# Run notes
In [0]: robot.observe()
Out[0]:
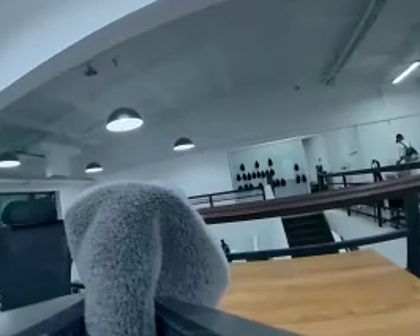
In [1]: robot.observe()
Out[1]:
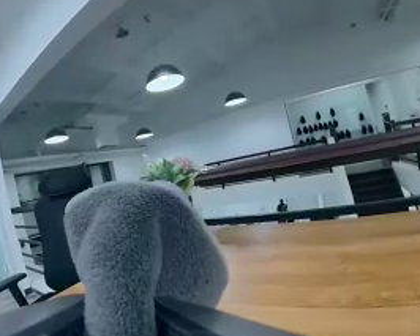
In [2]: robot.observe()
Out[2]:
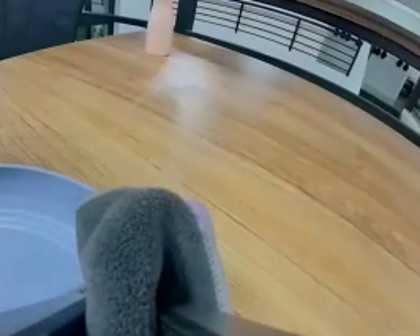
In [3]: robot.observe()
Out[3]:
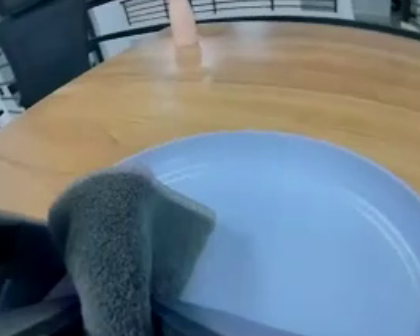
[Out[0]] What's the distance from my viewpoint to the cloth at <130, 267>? 8 centimeters.
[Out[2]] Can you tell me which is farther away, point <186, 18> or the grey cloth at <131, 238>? Point <186, 18>.
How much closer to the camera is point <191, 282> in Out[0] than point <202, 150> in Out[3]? 8 centimeters.
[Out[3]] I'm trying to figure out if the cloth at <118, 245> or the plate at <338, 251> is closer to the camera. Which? The cloth.
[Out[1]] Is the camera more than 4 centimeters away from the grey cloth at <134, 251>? Yes.
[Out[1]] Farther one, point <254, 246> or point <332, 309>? Point <254, 246>.
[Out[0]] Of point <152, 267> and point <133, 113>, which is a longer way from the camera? Point <133, 113>.
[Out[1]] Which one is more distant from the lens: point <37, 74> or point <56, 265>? Point <37, 74>.
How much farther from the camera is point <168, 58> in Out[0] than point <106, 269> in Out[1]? 339 centimeters.
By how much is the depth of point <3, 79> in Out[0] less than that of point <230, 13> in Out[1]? 196 centimeters.
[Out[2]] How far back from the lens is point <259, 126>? 34 centimeters.
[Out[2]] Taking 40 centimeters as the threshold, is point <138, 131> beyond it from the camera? No.
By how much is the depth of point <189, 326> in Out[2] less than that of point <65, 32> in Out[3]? 75 centimeters.
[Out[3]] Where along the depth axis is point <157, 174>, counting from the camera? 18 centimeters.
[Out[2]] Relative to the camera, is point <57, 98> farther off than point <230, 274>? Yes.
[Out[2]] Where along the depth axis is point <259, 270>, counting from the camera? 17 centimeters.
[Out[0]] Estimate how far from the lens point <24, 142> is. 403 centimeters.
